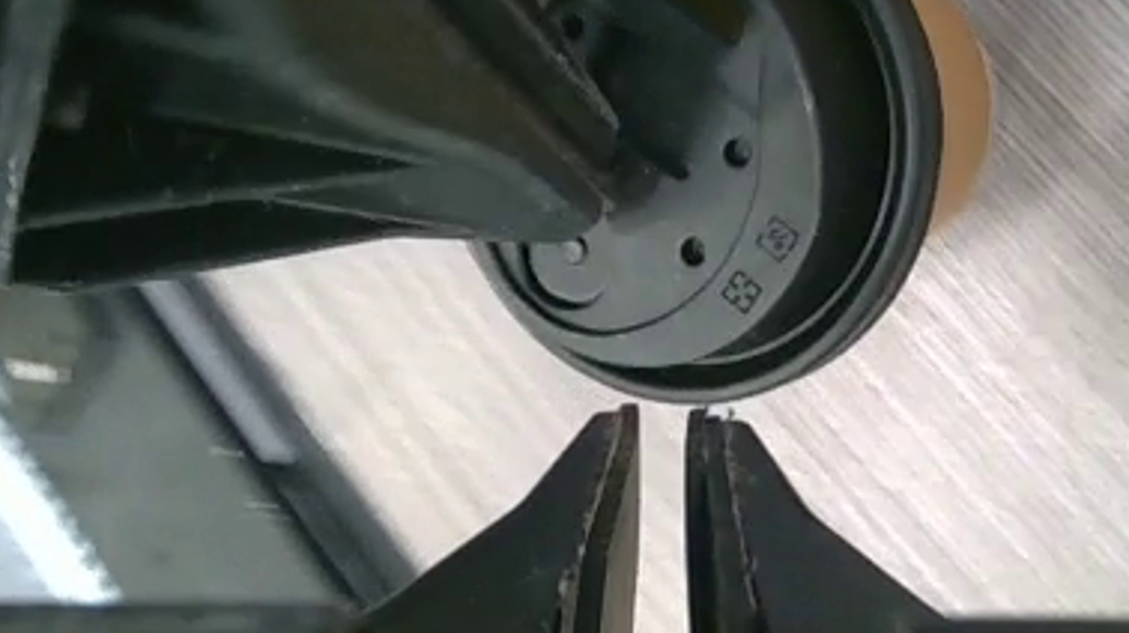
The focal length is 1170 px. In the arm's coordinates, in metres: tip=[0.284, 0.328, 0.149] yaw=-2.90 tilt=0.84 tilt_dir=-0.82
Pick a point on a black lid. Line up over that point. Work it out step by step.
Black lid: pixel (736, 16)
Going straight down, the gripper lands at: (796, 381)
Gap right in the picture ≈ -0.004 m
Gap up in the picture ≈ 0.056 m
Picture right, in the arm's axes = (cos(yaw), sin(yaw)) = (cos(-2.90), sin(-2.90)) = (-0.971, -0.239)
Picture up, in the arm's axes = (-sin(yaw), cos(yaw)) = (0.239, -0.971)
Move = gap right · picture right + gap up · picture up = -0.004 · (-0.971, -0.239) + 0.056 · (0.239, -0.971) = (0.017, -0.053) m
New position = tip + move = (0.284, 0.328) + (0.017, -0.053) = (0.301, 0.275) m
Length of the move = √(0.017² + (-0.053)²) = 0.056 m
Lined up before moving (within 0.02 m)? 0.056 ≥ 0.02, so no
